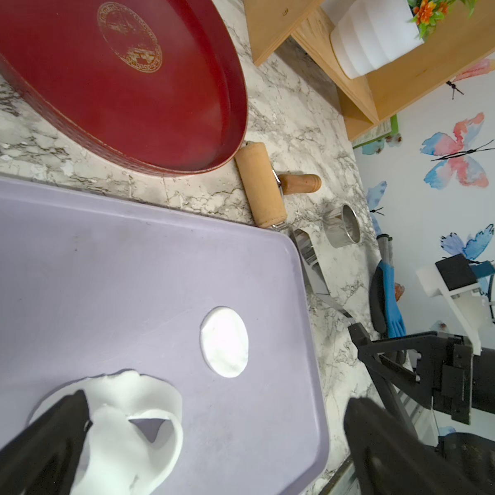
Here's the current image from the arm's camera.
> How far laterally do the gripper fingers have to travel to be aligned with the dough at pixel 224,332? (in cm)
right 0.9 centimetres
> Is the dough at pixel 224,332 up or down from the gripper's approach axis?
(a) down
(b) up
(a) down
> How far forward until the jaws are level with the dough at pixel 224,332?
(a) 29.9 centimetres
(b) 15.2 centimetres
(b) 15.2 centimetres
